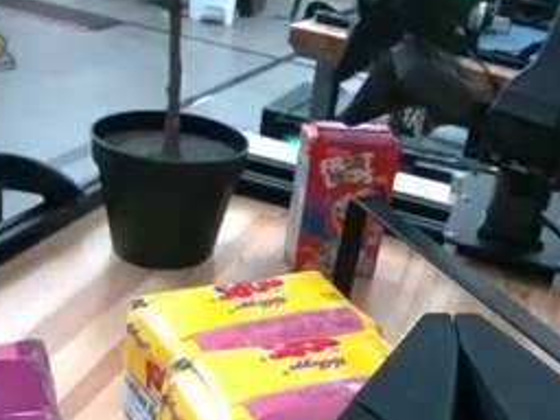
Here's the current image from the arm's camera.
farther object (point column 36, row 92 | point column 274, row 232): point column 36, row 92
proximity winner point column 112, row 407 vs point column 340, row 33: point column 112, row 407
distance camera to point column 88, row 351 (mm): 494
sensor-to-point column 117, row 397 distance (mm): 454
